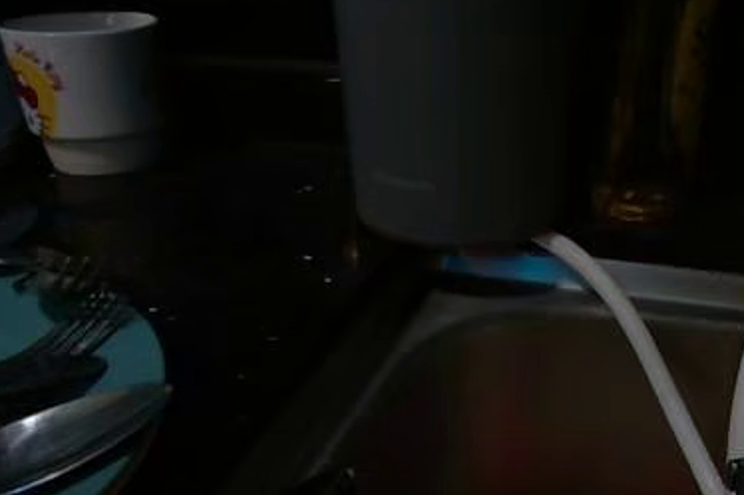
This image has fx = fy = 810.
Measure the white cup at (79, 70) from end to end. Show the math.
True span ≈ 10.2 cm
Endpoints: (77, 12), (84, 173)
Span in pixels = sqrt((84 - 77)^2 + (173 - 12)^2) = 161 px
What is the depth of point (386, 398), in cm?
35.2
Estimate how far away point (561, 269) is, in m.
0.42
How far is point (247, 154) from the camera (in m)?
0.51
